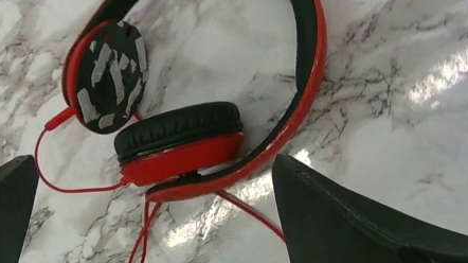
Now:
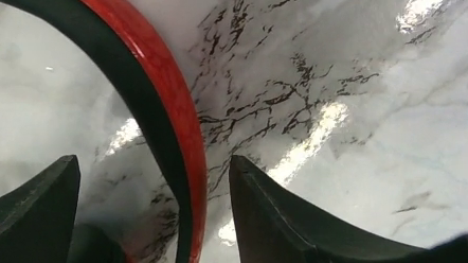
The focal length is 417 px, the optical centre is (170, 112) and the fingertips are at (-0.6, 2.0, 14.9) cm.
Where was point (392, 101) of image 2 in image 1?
[439, 104]
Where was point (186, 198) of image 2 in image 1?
[302, 88]
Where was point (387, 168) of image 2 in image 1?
[421, 147]
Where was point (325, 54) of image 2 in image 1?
[410, 64]
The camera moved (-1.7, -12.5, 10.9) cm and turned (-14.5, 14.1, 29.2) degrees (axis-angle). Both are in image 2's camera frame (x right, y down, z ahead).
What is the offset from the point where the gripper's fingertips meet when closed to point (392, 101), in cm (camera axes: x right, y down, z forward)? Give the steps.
Match in image 1: (439, 104)
Lens distortion: small
Corrected for the turn = (439, 104) rotated by (14.5, -14.1, -29.2) degrees = (267, -96)
Shift in y = -96 − 101 = -197 px
Pixels from centre = -96 − 112 = -208 px
Depth = (focal length × move down − pixels from centre × move ahead) / shift = (417 × (-12.5) − (-208) × 10.9) / (-197) = (-5212.5 − (-2267.2)) / (-197) = -2945.3 / (-197) = 15.0 cm
Right of the camera = (x − centre x) × depth / focal length = (392 − 170) × 15.0 / 417 = 8.0 cm
Down from the camera = (y − centre y) × depth / focal length = (101 − 112) × 15.0 / 417 = -0.4 cm
From the fingertips = (right, down, depth) − fingertips = (8.0, -0.4, 15.0) − (-0.6, 2.0, 14.9) = (8.6, -2.4, 0.1) cm
Would the fingertips close on that exact spot? no
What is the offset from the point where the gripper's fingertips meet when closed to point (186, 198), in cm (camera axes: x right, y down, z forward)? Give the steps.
Match in image 1: (302, 88)
Lens distortion: small
Corrected for the turn = (302, 88) rotated by (14.5, -14.1, -29.2) degrees = (148, -53)
Shift in y = -53 − 198 = -251 px
Pixels from centre = -53 − 112 = -165 px
Depth = (focal length × move down − pixels from centre × move ahead) / shift = (417 × (-12.5) − (-165) × 10.9) / (-251) = (-5212.5 − (-1798.5)) / (-251) = -3414 / (-251) = 13.6 cm
Right of the camera = (x − centre x) × depth / focal length = (186 − 170) × 13.6 / 417 = 0.5 cm
Down from the camera = (y − centre y) × depth / focal length = (198 − 112) × 13.6 / 417 = 2.8 cm
From the fingertips = (right, down, depth) − fingertips = (0.5, 2.8, 13.6) − (-0.6, 2.0, 14.9) = (1.1, 0.8, -1.3) cm
Would the fingertips close on that exact spot? yes
